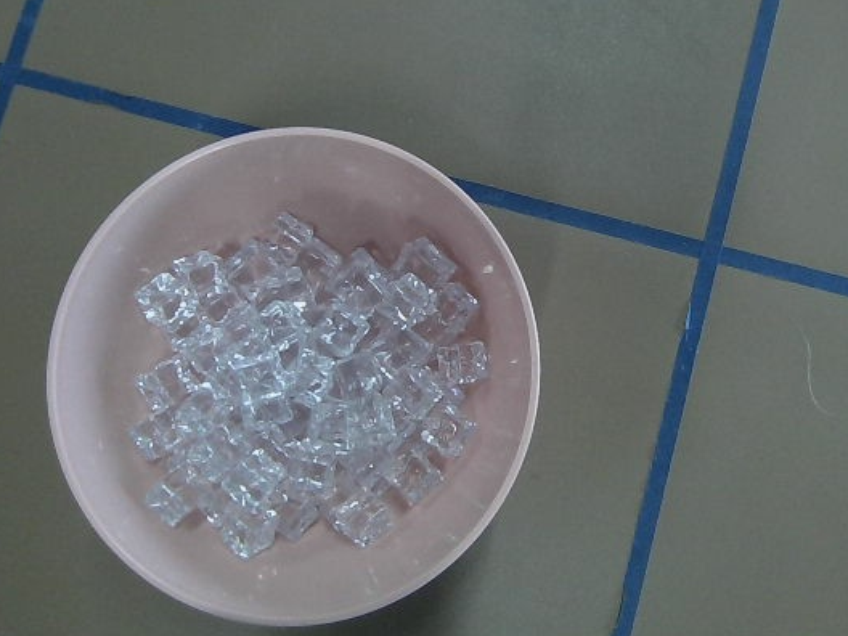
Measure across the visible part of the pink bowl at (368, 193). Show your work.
Actual span ≈ 20.3 cm
Edge pixels: (47, 376), (538, 376)
Apparent span = 538 − 47 = 491 px
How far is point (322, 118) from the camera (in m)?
0.414
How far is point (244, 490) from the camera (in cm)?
33.9
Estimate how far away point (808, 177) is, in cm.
40.9
